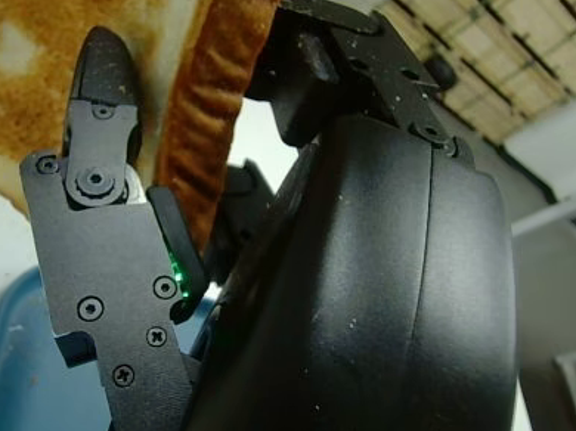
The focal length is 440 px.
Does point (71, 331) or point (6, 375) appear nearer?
point (71, 331)

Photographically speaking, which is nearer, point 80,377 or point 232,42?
point 232,42

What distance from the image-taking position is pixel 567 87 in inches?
113.23

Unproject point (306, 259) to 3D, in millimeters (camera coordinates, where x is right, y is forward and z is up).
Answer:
(2, 63, -6)

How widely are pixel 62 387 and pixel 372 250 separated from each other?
18.8 cm

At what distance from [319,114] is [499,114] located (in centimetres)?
323.8

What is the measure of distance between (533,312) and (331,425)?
2550mm

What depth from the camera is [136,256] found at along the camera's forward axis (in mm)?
71

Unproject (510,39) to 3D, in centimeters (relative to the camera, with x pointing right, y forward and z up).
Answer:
(119.1, 270.0, 96.5)

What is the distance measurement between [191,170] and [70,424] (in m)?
0.159

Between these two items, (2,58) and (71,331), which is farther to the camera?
(2,58)

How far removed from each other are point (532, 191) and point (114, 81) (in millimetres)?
3587

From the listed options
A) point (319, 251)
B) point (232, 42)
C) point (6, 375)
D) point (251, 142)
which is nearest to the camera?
point (319, 251)

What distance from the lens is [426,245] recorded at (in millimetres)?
69

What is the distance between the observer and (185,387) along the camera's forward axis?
0.215ft

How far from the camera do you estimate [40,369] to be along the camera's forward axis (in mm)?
188

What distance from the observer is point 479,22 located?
265.0 cm

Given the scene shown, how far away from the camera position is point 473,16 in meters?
2.636

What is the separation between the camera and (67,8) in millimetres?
100

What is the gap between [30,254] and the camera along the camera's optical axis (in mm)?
212

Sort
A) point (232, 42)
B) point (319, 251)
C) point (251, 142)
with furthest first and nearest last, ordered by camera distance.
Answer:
point (251, 142)
point (232, 42)
point (319, 251)

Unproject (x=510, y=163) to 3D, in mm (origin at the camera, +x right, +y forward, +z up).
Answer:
(1455, 3307, 350)

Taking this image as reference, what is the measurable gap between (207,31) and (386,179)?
0.157ft
